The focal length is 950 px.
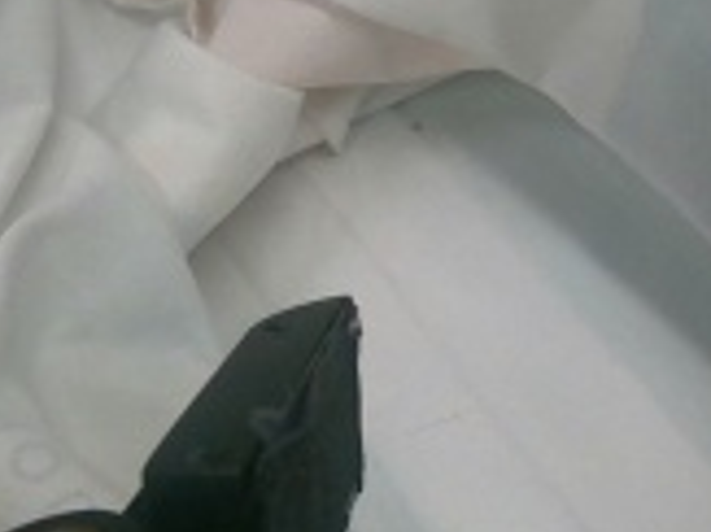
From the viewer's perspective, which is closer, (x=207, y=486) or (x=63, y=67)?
(x=207, y=486)

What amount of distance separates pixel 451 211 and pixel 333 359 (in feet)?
0.641

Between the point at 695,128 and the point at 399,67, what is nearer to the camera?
the point at 695,128

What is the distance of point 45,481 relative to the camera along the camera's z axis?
18.8 cm

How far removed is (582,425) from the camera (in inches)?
9.33

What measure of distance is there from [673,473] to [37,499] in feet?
0.464

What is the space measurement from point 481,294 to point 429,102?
2.99 inches

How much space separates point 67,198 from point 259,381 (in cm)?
16.9

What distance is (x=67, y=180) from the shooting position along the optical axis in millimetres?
249

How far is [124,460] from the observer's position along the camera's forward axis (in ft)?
0.741

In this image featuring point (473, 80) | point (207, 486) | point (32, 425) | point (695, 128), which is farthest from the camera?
point (473, 80)

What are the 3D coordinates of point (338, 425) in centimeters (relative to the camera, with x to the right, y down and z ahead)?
(-0.1, 1.6, 9.4)

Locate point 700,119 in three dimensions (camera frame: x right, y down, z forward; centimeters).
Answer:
(8.8, -3.8, 23.3)

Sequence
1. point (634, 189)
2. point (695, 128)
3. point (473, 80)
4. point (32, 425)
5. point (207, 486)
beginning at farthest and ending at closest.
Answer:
point (473, 80), point (634, 189), point (695, 128), point (32, 425), point (207, 486)

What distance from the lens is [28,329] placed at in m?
0.224

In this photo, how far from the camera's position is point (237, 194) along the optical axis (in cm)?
26.9

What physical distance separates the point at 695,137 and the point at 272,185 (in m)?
0.132

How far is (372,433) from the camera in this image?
0.818 ft

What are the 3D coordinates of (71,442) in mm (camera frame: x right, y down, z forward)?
(-60, 39, 220)

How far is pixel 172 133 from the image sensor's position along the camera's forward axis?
0.269 meters

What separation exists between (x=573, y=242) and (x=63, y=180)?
135 mm

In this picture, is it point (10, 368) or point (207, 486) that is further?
point (10, 368)

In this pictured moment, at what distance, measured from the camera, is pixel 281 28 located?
272mm
